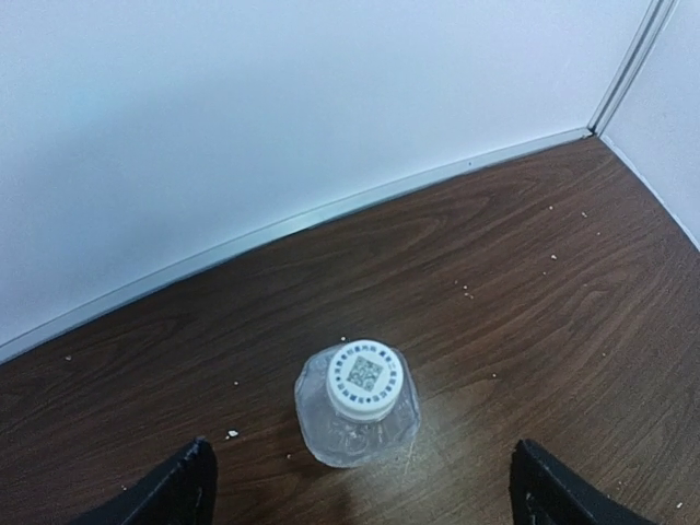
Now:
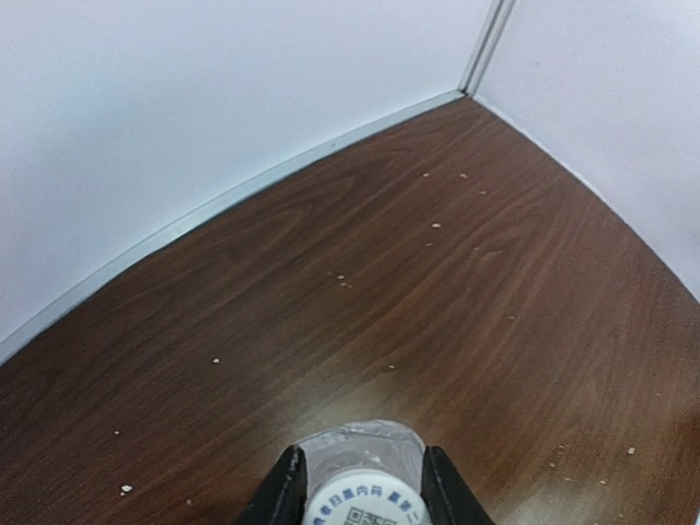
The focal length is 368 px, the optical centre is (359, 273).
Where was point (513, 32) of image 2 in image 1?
[646, 79]
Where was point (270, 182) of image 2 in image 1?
[413, 188]
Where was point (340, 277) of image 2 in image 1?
[464, 287]
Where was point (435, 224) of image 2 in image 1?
[553, 255]
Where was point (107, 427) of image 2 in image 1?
[228, 376]
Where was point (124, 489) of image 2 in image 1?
[230, 433]
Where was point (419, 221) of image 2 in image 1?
[539, 249]
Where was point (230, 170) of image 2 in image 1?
[378, 170]
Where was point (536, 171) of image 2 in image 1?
[649, 220]
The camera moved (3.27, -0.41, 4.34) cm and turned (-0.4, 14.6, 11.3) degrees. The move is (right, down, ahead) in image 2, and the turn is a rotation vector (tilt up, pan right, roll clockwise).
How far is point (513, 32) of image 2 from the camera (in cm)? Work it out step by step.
Same point in image 1: (646, 79)
Lens distortion: too large to triangulate
Depth by eye ~ 52.9 cm
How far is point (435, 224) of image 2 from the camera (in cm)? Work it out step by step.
Same point in image 1: (553, 255)
Lens distortion: too large to triangulate
Depth by eye ~ 42.2 cm
